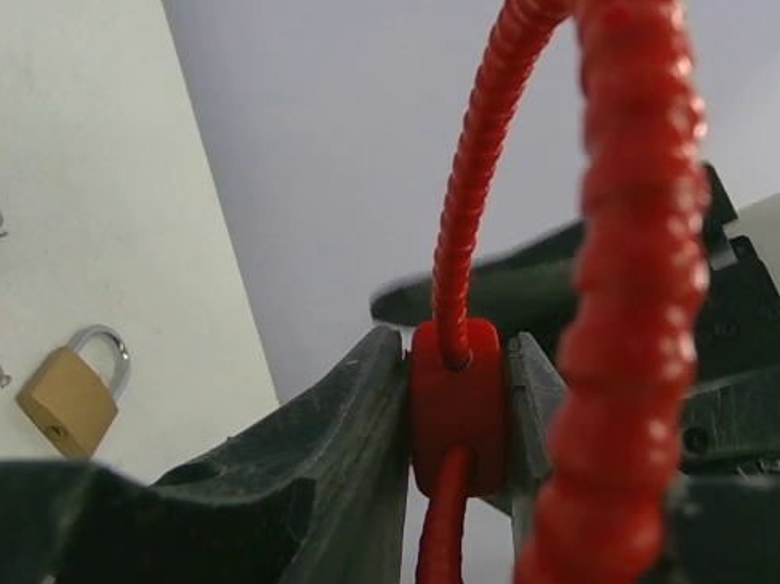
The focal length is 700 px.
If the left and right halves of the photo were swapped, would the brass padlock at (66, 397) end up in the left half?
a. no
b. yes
a

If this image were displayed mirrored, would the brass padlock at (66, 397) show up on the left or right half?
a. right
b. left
a

